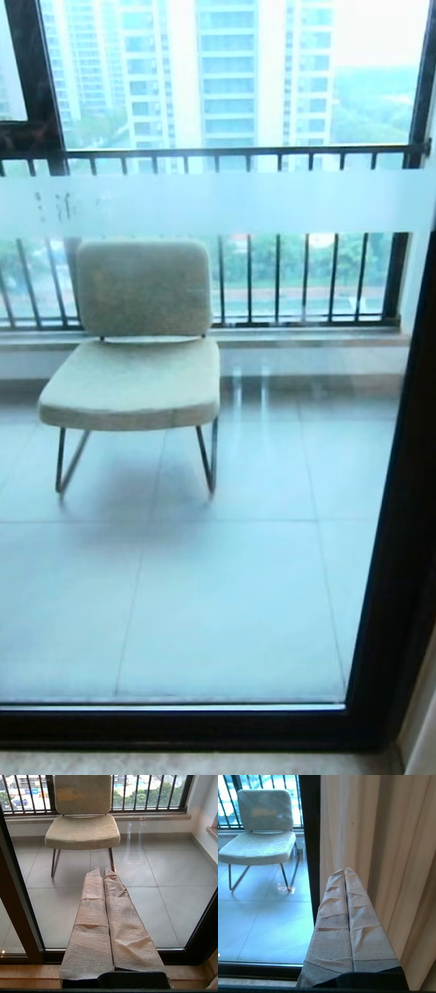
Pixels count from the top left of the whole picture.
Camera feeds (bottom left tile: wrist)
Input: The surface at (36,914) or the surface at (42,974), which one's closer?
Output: the surface at (36,914)
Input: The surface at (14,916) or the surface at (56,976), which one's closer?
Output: the surface at (14,916)
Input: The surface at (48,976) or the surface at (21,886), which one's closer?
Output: the surface at (21,886)
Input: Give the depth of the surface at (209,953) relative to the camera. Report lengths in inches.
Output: 43.1 inches
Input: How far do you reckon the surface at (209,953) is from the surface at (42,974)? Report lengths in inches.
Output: 37.2 inches
